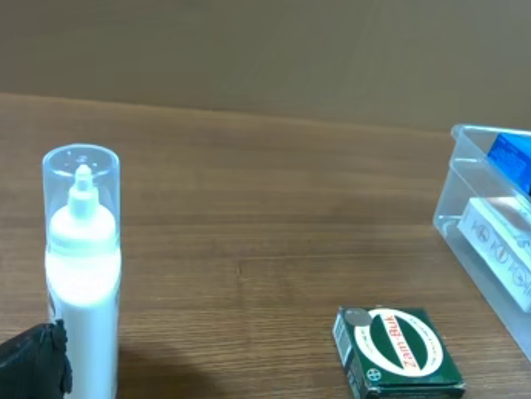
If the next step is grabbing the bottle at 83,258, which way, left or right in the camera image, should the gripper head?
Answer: Left.
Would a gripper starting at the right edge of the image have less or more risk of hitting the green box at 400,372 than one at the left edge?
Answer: More.
